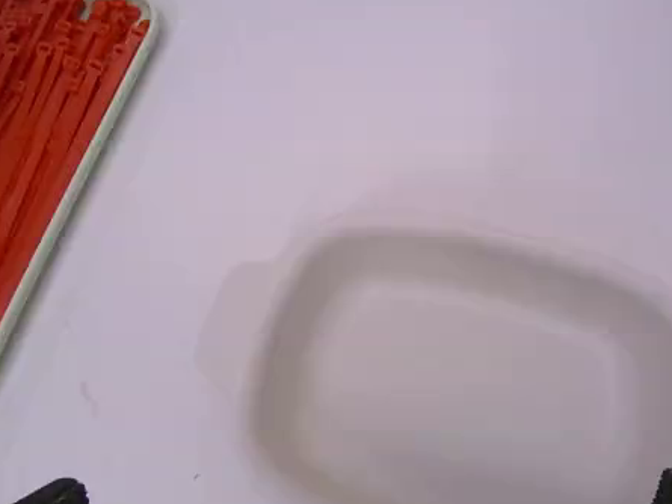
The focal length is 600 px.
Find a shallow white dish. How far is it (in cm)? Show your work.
Pixel: (473, 399)
Endpoints: (263, 338), (665, 465)
Size in pixels = sqrt((665 - 263)**2 + (465 - 338)**2) = 422 px
Actual size ~ 18.1 cm
Depth = focal length * actual size / size in pixels = 600 * 18.1 / 422 = 25.7 cm
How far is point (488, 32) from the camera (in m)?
0.369
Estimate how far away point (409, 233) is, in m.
0.280
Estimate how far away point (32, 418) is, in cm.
29.7
